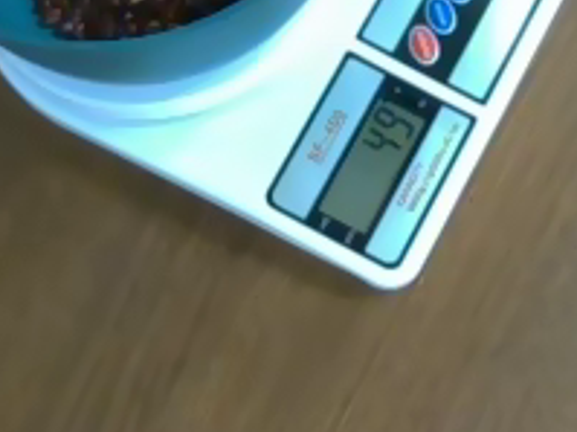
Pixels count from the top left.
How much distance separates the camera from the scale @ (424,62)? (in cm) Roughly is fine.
37 cm.
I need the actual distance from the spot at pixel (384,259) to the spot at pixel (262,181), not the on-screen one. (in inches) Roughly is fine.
2 in.
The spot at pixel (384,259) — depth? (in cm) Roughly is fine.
35 cm.
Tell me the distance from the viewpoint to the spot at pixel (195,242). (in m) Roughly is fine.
0.37 m.
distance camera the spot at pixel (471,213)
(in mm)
365 mm.
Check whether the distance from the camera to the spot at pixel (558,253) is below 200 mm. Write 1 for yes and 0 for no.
0
